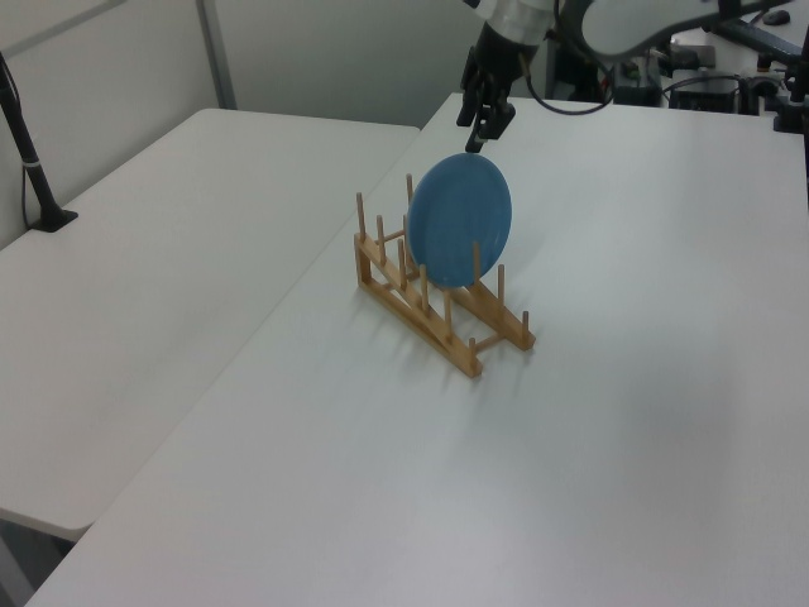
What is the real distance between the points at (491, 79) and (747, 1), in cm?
32.4
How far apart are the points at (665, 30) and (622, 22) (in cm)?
4.9
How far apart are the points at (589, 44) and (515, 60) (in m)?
0.149
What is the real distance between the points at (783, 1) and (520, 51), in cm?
30.1
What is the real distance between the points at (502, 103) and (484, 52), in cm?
6.6
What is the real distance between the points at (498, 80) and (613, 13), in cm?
21.1
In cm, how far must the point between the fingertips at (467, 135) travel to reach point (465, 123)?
2.7
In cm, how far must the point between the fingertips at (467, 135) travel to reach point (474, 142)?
4.4
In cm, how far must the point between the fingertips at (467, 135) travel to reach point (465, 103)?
4.5
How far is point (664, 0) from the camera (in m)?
0.785
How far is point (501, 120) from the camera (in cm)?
100.4
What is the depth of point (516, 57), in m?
0.956
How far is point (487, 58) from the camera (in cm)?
96.8
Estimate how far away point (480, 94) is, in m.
1.015
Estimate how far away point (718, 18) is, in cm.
79.3
